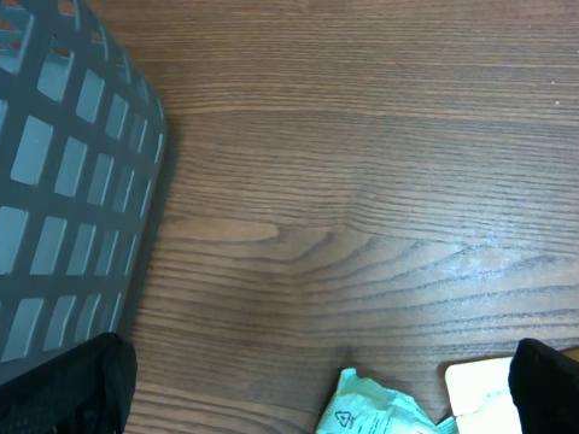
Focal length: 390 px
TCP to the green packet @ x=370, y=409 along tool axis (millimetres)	88
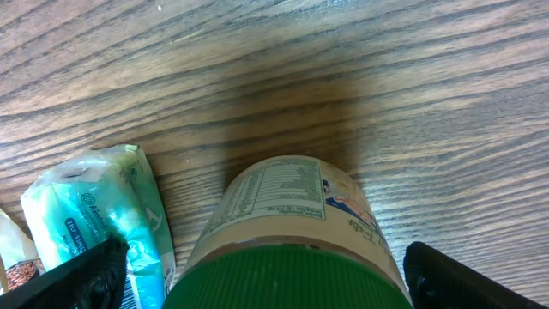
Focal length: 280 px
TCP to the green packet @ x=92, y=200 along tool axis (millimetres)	5
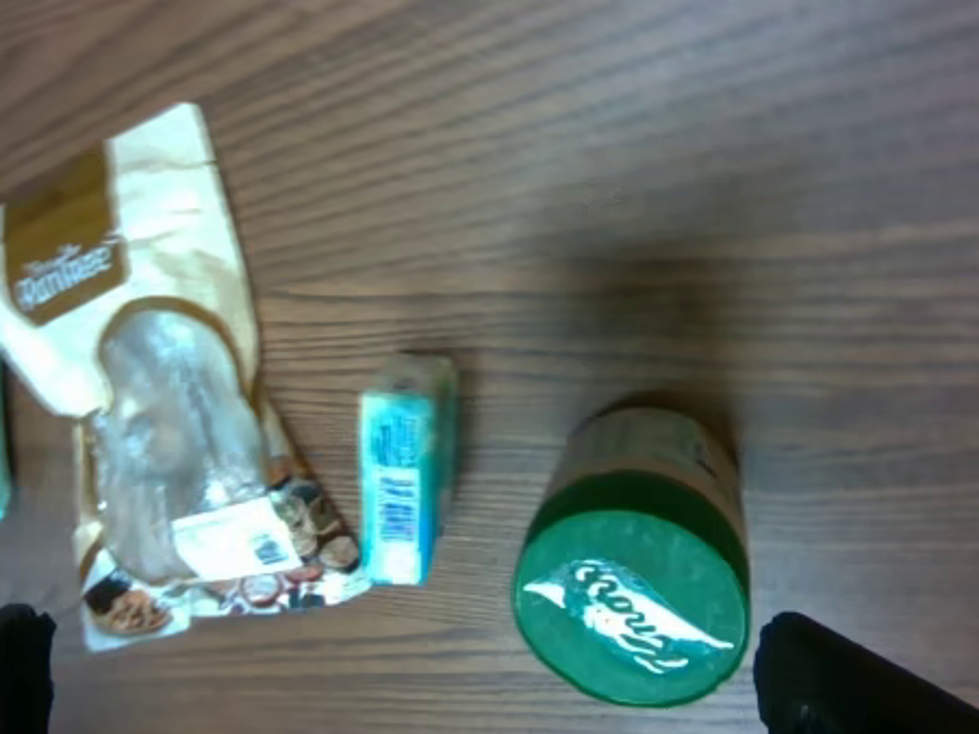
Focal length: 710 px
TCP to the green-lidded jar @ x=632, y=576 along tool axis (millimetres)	77
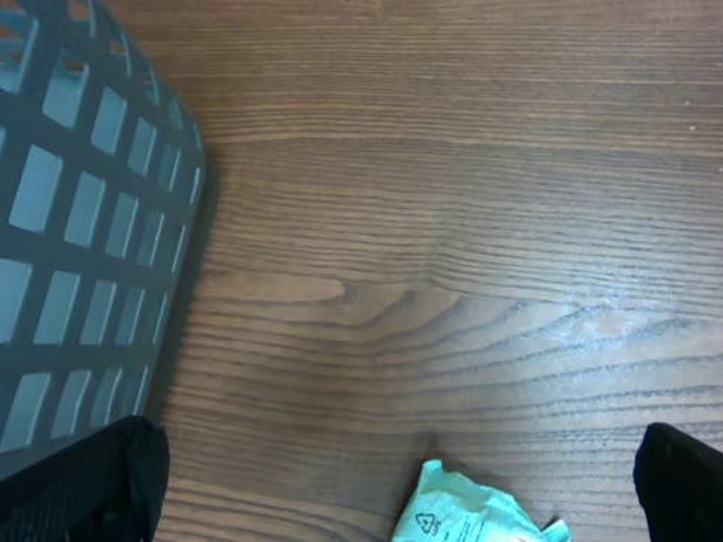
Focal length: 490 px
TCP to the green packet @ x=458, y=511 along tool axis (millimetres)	88
